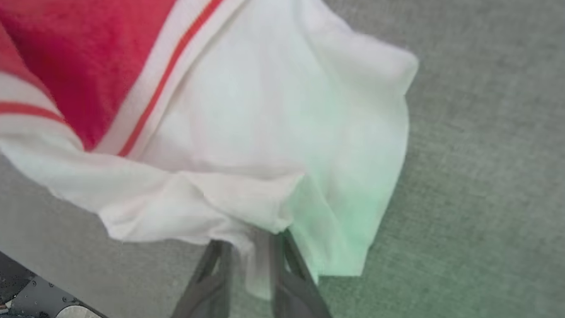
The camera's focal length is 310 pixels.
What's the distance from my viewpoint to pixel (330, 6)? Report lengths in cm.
approximately 10.2cm
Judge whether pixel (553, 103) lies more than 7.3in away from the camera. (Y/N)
N
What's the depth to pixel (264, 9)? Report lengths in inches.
approximately 3.9in
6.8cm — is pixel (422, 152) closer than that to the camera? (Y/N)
N
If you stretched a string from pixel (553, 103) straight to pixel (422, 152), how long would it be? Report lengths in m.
approximately 0.036m
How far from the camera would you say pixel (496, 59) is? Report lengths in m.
approximately 0.096m
